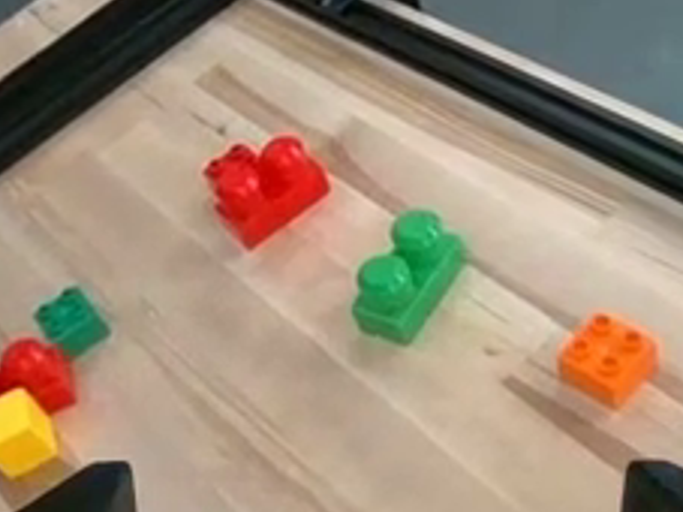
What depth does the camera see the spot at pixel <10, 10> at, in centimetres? The spot at pixel <10, 10> sits about 273.3 centimetres away.
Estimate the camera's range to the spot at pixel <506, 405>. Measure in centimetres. Roughly 46.7 centimetres from the viewpoint.
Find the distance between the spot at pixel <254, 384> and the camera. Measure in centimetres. It's 51.5 centimetres away.
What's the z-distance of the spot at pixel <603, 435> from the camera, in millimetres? I'd estimate 443 millimetres.
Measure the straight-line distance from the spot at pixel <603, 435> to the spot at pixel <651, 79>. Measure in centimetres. 161.8 centimetres
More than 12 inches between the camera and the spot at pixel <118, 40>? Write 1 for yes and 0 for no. 1
